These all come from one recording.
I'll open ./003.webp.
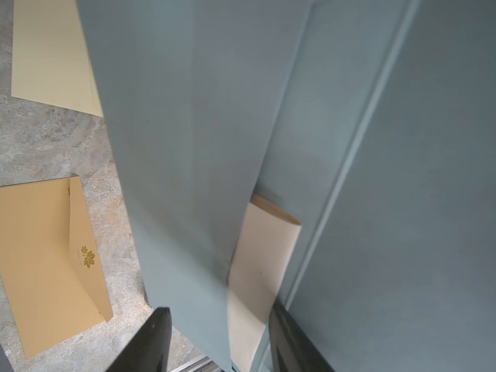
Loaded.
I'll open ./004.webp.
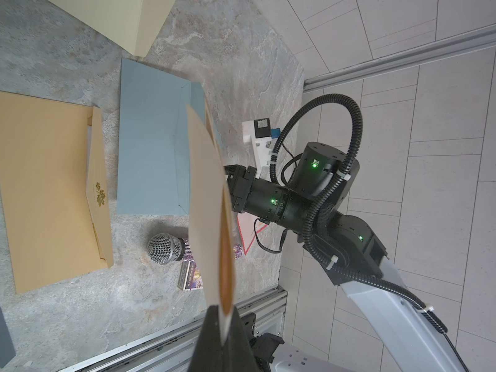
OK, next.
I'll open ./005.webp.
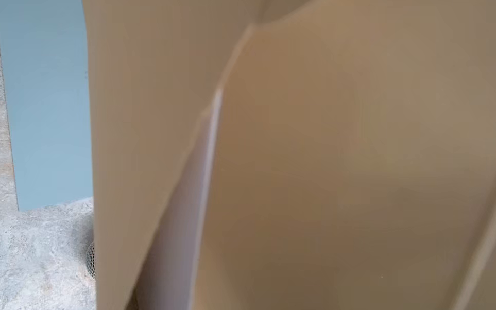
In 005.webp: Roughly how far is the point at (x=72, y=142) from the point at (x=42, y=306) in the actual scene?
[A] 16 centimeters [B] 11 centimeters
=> A
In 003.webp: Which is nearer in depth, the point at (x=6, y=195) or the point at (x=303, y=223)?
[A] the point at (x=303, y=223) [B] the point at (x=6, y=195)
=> A
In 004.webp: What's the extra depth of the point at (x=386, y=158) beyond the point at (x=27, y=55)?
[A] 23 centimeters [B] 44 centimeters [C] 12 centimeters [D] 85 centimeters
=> B
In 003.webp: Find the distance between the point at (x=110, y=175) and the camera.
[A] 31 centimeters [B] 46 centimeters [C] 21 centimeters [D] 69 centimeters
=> A
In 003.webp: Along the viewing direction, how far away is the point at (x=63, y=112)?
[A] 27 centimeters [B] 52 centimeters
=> A
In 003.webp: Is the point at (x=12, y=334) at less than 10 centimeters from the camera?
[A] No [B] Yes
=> A
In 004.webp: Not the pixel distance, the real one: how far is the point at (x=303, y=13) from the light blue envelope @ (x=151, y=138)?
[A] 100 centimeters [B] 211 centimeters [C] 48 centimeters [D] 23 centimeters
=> C
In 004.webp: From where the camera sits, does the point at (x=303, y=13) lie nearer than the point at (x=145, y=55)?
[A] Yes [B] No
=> B
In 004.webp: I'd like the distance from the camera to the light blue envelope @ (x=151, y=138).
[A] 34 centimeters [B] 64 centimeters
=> A
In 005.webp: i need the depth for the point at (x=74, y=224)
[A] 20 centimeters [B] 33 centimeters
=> B
